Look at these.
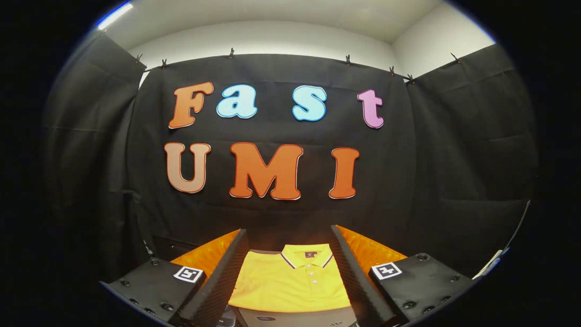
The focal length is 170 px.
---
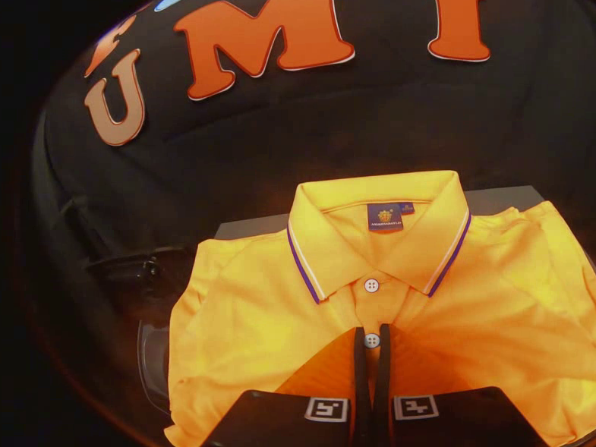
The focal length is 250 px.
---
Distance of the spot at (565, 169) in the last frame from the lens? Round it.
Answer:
40 cm
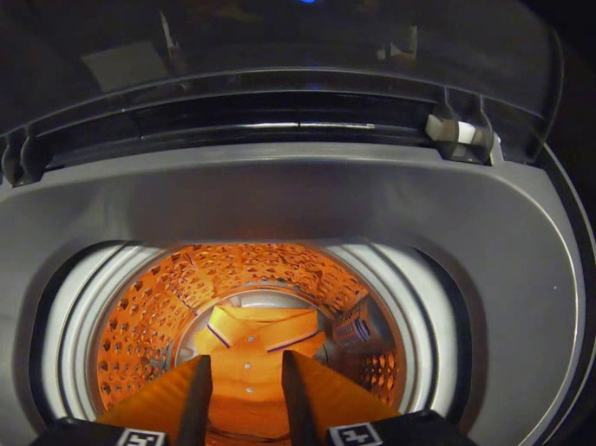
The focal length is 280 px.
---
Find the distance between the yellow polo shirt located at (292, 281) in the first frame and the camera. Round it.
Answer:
34 cm
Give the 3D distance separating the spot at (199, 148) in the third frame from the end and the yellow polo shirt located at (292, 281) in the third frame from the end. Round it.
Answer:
83 cm
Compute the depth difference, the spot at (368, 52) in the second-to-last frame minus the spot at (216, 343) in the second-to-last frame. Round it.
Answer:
17 cm
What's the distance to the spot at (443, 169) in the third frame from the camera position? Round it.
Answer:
11 cm
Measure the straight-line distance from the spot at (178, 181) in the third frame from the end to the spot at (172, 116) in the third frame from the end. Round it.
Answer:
46 cm
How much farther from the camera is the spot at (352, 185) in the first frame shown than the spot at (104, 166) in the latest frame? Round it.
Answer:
79 cm
